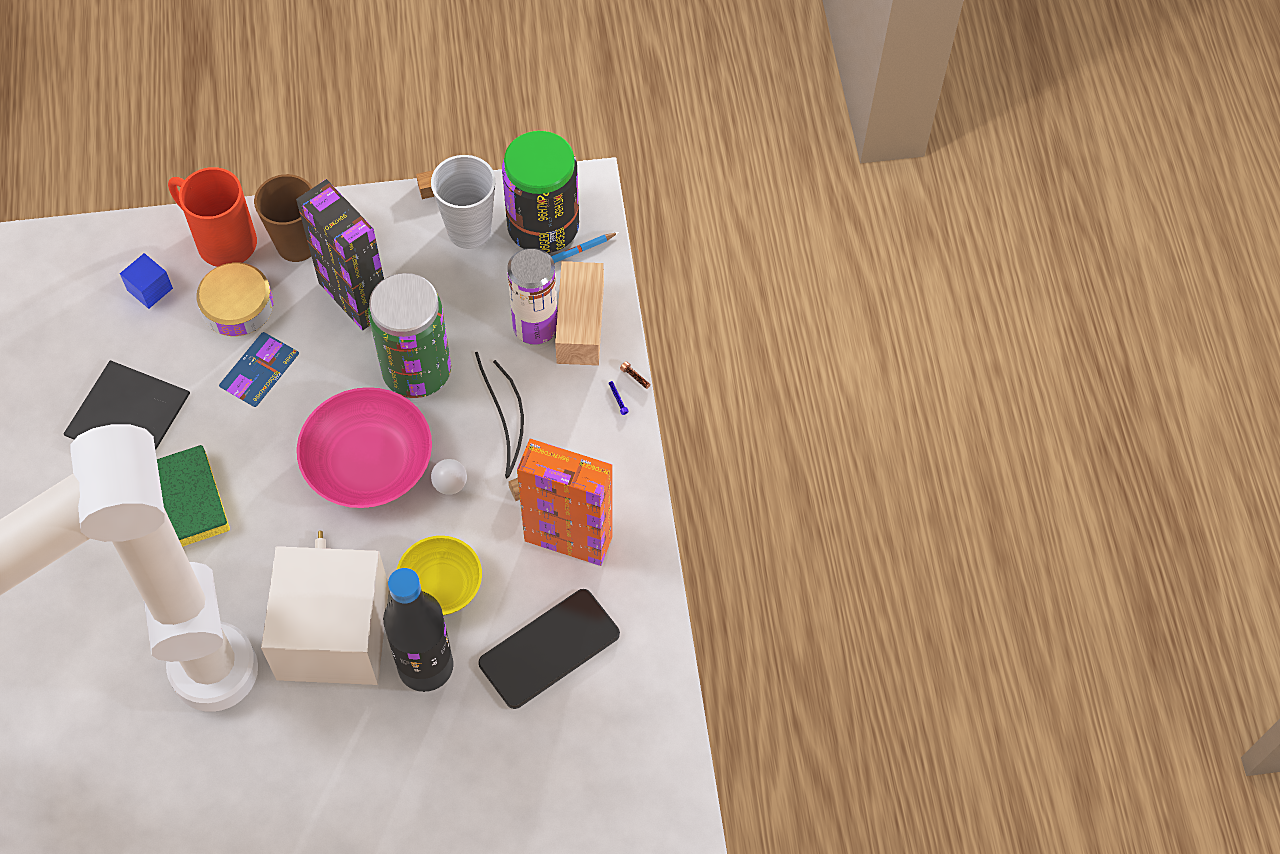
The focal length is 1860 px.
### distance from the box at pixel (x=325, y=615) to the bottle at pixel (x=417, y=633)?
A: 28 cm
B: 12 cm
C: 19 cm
B

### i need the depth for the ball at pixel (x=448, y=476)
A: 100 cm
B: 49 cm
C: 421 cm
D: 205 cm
D

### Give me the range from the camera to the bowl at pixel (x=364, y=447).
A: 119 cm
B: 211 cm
B

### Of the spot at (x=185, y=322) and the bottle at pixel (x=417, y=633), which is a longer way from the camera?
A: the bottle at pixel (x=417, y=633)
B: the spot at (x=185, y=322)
B

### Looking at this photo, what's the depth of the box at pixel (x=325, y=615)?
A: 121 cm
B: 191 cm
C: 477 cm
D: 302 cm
B

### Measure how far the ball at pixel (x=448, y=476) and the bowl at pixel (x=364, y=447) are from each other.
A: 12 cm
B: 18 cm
A

